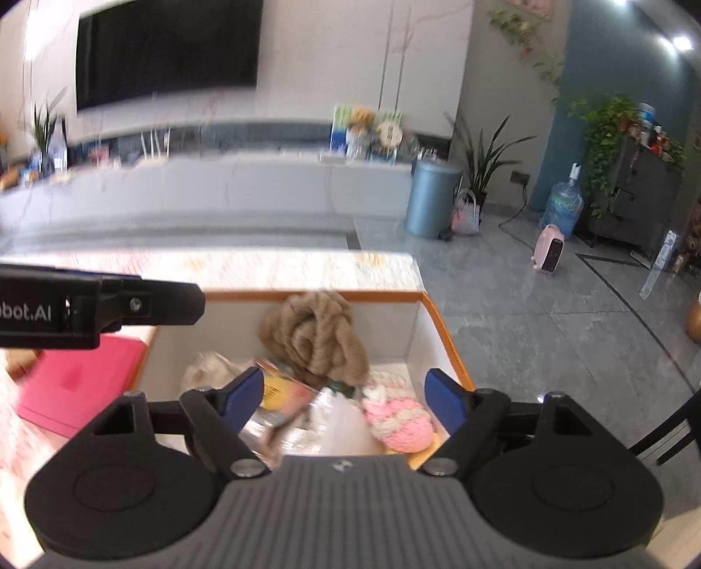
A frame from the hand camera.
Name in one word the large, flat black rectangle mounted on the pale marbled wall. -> Television
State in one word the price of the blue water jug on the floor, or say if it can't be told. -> Unknown
Give me the direct distance from the point seen at (315,336) to the pink-and-white knitted toy seen at (396,420). Answer in feet. -> 0.4 ft
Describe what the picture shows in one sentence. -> A black robot gripper with blue-tipped fingers is held over an open box of mixed soft and wrapped items on a table, in a room with a grey tiled floor, plants and a wall-mounted screen.
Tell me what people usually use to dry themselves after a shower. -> A bath towel
